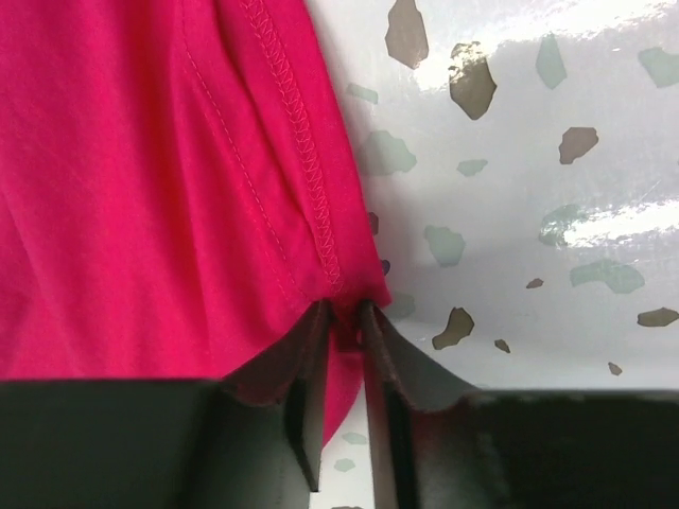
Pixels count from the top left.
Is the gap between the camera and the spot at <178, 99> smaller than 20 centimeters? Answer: yep
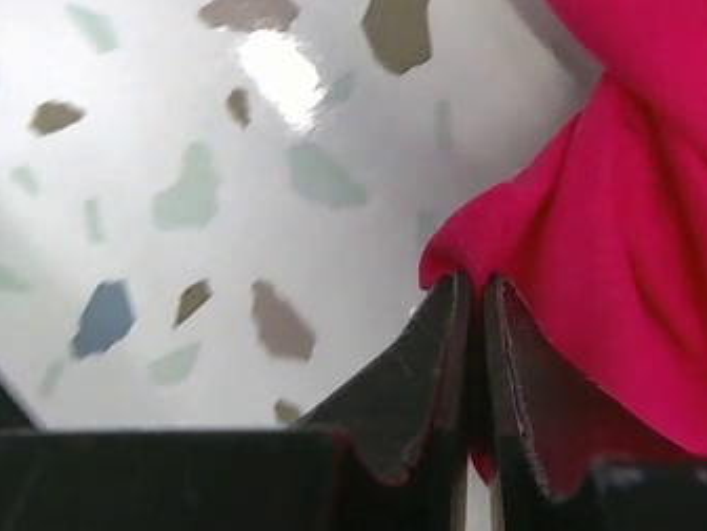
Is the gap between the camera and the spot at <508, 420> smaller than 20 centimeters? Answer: yep
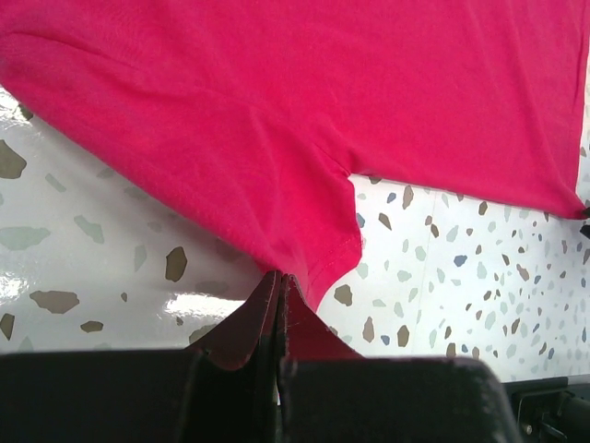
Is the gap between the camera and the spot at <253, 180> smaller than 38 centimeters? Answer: yep
